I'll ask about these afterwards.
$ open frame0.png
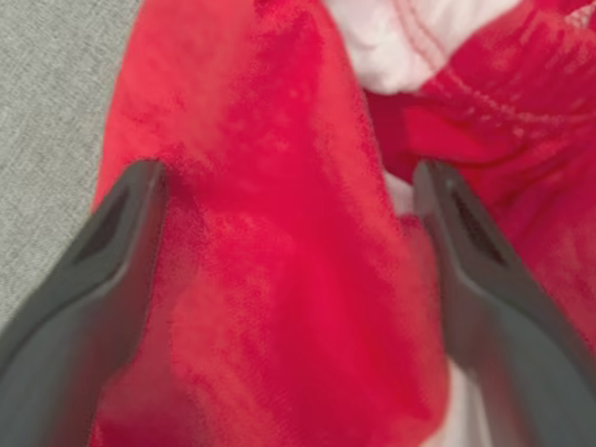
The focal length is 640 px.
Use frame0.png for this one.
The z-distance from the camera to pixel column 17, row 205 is 20.2 cm.
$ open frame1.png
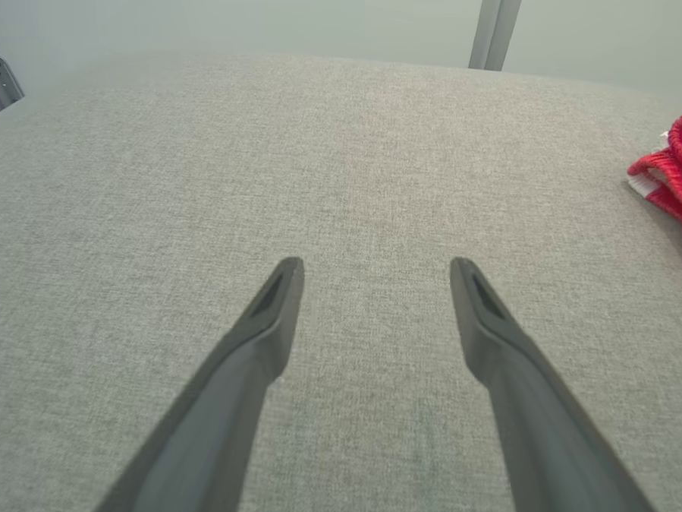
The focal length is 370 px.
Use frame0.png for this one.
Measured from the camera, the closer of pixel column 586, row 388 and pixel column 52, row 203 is pixel column 586, row 388.
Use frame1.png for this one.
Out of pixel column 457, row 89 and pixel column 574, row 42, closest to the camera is pixel column 457, row 89.
